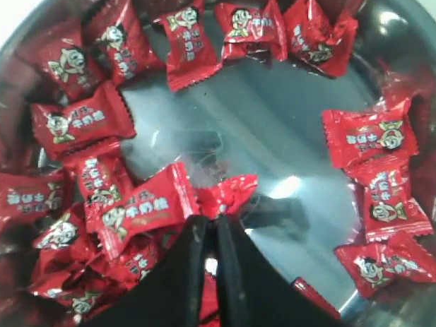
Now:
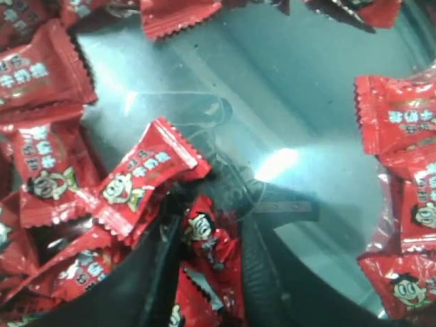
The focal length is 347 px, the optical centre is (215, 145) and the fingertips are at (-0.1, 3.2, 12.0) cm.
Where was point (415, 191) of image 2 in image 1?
[370, 194]
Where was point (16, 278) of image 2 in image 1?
[81, 263]
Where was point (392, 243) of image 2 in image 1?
[360, 236]
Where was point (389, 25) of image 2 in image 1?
[343, 74]
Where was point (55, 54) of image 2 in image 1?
[108, 104]
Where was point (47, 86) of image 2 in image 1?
[104, 126]
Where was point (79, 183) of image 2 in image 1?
[121, 196]
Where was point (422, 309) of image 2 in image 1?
[384, 286]
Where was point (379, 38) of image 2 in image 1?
[338, 83]
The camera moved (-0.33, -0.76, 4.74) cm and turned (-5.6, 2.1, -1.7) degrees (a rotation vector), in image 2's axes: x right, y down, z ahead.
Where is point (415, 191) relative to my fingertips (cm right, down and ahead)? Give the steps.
Match in image 1: (370, 194)
Lens distortion: small
Without the rotation = (370, 194) rotated by (5.6, -2.1, 1.7) degrees = (353, 164)
Disparity in x = 353 - 415 = -62 px
Pixels from centre = 353 - 215 = 138 px
Depth = (focal length * move right - pixels from centre * move ahead) / disparity = (347 * (-0.33) - 138 * 4.74) / (-62) = (-114.51 - 654.12) / (-62) = -768.63 / (-62) = 12.4 cm
Right of the camera ≈ 7.0 cm
Down from the camera ≈ 1.6 cm
Offset = (right, down, depth) - fingertips = (7.0, 1.6, 12.4) - (-0.1, 3.2, 12.0) = (7.1, -1.6, 0.4) cm
Would the fingertips close on that exact spot? no
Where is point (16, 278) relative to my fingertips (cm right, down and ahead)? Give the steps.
Match in image 1: (81, 263)
Lens distortion: small
Without the rotation = (81, 263) rotated by (5.6, -2.1, 1.7) degrees = (67, 224)
Disparity in y = 224 - 278 = -54 px
Pixels from centre = 224 - 145 = 79 px
Depth = (focal length * move down - pixels from centre * move ahead) / disparity = (347 * (-0.76) - 79 * 4.74) / (-54) = (-263.72 - 374.46) / (-54) = -638.18 / (-54) = 11.8 cm
Right of the camera = (x - centre x) * depth / focal length = (16 - 215) * 11.8 / 347 = -6.8 cm
Down from the camera = (y - centre y) * depth / focal length = (278 - 145) * 11.8 / 347 = 4.5 cm
Offset = (right, down, depth) - fingertips = (-6.8, 4.5, 11.8) - (-0.1, 3.2, 12.0) = (-6.7, 1.3, -0.2) cm
Would the fingertips close on that exact spot? no
